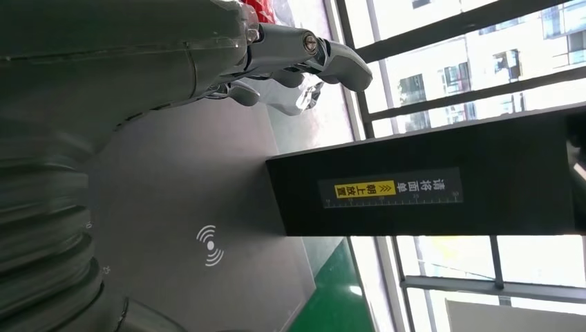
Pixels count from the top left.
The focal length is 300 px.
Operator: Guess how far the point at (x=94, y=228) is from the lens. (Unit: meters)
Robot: 0.268 meters
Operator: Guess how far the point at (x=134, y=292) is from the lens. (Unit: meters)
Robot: 0.290 meters
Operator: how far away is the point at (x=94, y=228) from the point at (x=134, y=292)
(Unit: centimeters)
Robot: 7.5 centimeters
